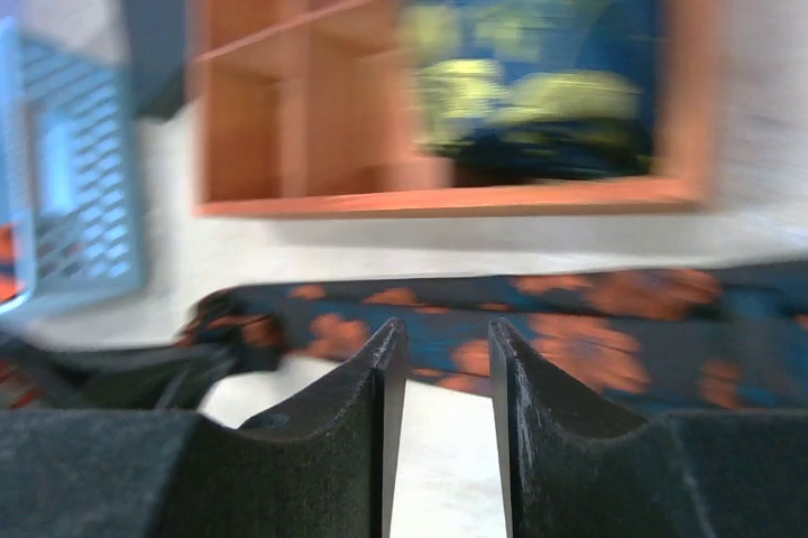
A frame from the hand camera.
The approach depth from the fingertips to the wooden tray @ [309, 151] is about 10.8 cm.
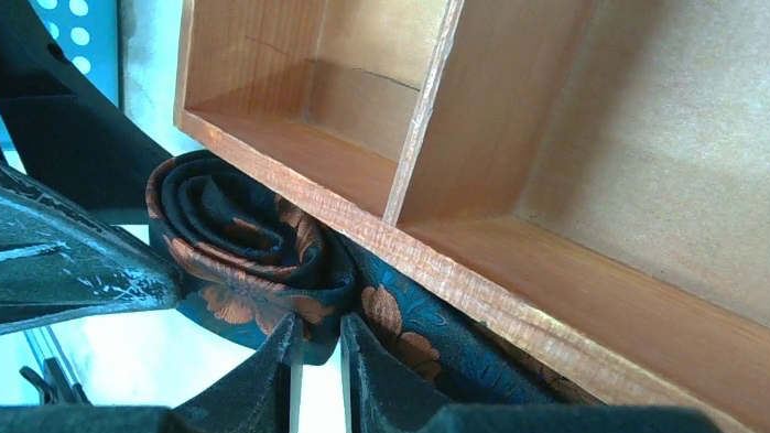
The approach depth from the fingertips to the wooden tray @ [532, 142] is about 0.6 cm.
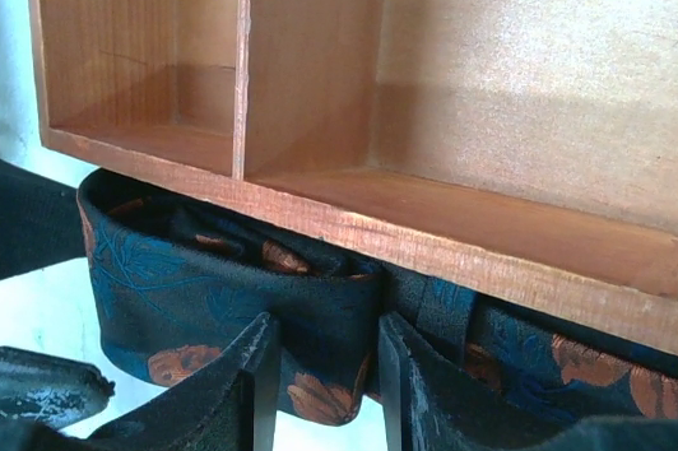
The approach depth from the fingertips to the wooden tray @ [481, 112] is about 2.4 cm.
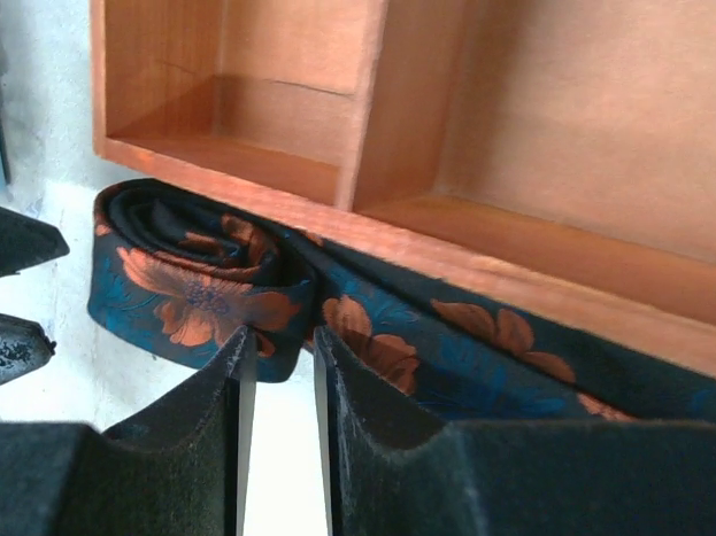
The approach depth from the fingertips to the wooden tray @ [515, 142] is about 2.0 cm.
